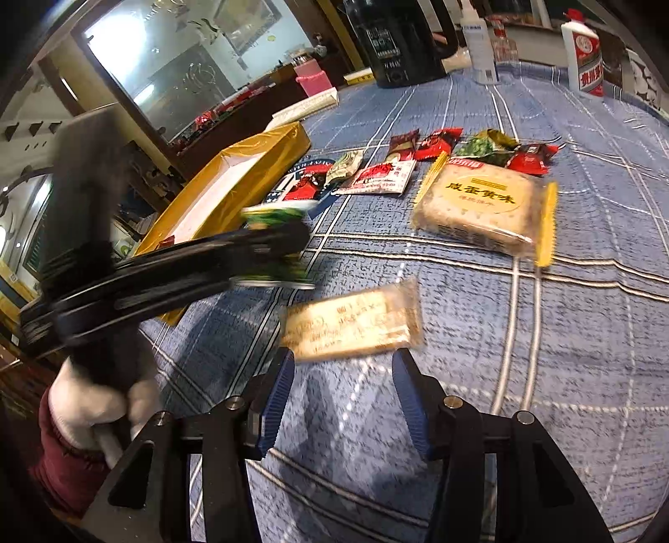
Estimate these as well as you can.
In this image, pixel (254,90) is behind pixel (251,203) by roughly 32.7 inches.
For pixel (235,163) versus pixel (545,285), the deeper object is pixel (235,163).
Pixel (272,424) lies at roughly 3.0 inches from the camera.
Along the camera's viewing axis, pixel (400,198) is 7.7 inches out.
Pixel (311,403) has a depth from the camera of 5.2 inches.
